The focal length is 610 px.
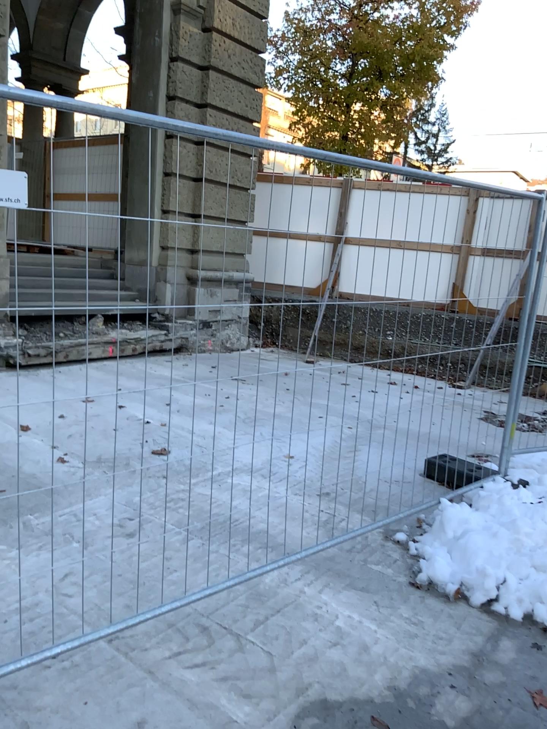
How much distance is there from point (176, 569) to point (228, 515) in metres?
0.63

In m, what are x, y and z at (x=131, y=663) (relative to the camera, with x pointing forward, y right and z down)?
(2.30, -0.53, 1.16)

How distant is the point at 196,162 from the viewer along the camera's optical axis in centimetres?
209

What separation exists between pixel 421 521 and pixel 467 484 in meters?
0.73

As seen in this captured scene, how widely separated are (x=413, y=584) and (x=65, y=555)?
165 centimetres

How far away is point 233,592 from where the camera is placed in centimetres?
279

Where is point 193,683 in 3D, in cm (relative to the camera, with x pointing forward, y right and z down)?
(222, -29, 119)

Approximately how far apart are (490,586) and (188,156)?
2.32m

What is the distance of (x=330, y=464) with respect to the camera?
4406 millimetres

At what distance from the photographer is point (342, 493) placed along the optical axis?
13.1 ft

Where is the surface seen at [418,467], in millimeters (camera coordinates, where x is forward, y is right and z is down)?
(4434, 1066, 805)

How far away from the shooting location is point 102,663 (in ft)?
7.47

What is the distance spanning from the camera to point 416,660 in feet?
7.88

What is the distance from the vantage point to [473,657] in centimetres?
244

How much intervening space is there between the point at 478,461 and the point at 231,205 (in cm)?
302

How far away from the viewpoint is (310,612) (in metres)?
2.68

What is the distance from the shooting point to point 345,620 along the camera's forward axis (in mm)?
2631
